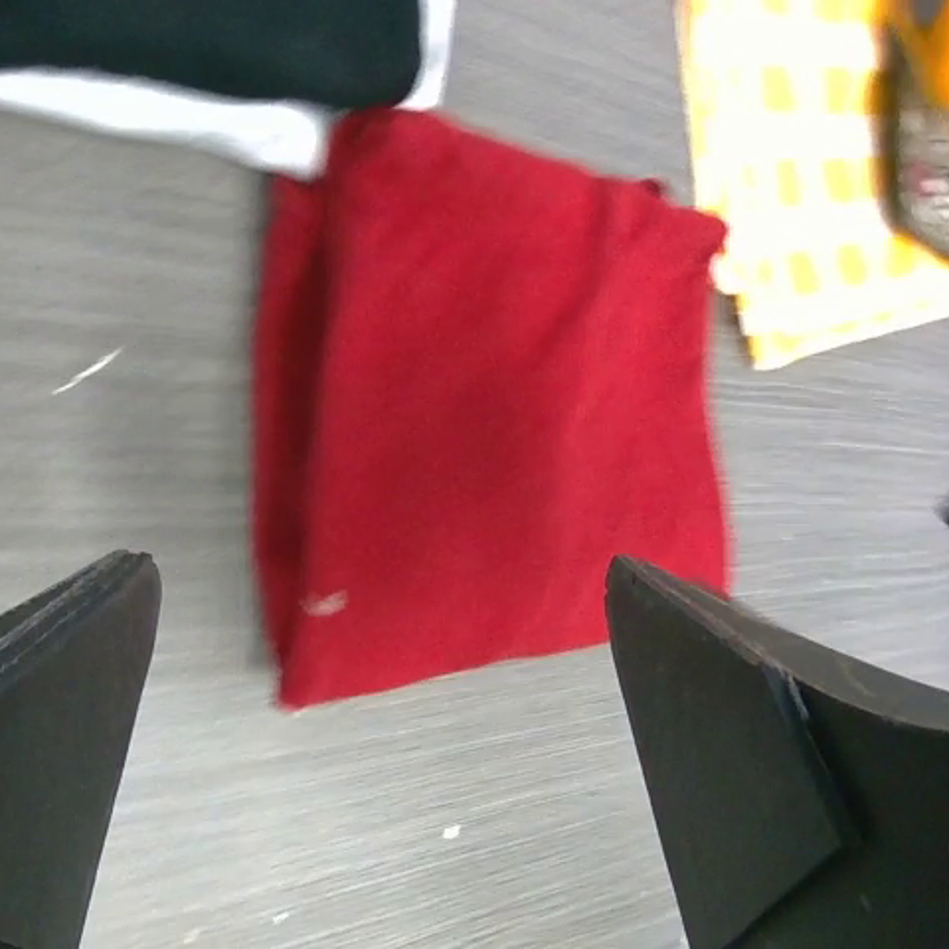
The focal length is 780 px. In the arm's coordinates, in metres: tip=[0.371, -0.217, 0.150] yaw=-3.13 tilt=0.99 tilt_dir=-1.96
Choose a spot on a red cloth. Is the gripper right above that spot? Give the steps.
Red cloth: pixel (483, 327)
Going straight down, the gripper lands at: (180, 531)
Gap right in the image: about 0.098 m
Gap up in the image: about 0.074 m
Image right, in the arm's axes = (cos(yaw), sin(yaw)) = (cos(-3.13), sin(-3.13)) = (-1.000, -0.012)
Image up, in the arm's axes = (-sin(yaw), cos(yaw)) = (0.012, -1.000)
Move = gap right * image right + gap up * image up = 0.098 * (-1.000, -0.012) + 0.074 * (0.012, -1.000) = (-0.097, -0.075) m
Goal = tip + move = (0.371, -0.217) + (-0.097, -0.075) = (0.274, -0.292) m
Length of the move = sqrt((-0.097)^2 + (-0.075)^2) = 0.123 m
Lined up (within 0.02 m)? 0.123 >= 0.02, so no
